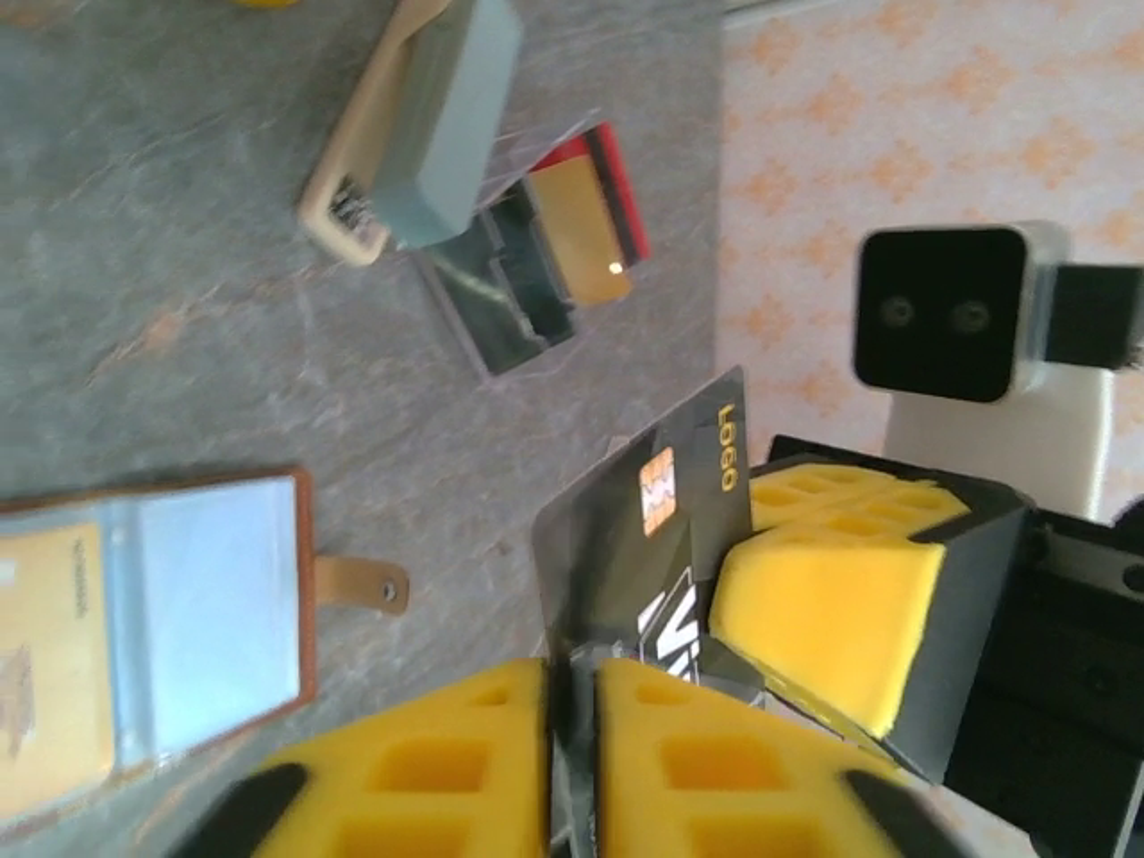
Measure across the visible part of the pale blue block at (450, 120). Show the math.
True size ≈ 4.1 cm
Endpoints: (402, 107), (496, 133)
Size in the image = √((496 - 402)² + (133 - 107)²) = 98 px
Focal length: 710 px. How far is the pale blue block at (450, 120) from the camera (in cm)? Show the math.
Depth = focal length × true size / size in the image = 710 × 4.1 / 98 = 29.7 cm
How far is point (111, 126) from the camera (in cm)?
23.2
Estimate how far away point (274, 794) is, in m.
0.059
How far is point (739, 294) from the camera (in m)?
0.745
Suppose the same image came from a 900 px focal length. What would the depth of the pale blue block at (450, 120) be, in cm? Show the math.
Depth = focal length × true size / size in the image = 900 × 4.1 / 98 = 37.7 cm
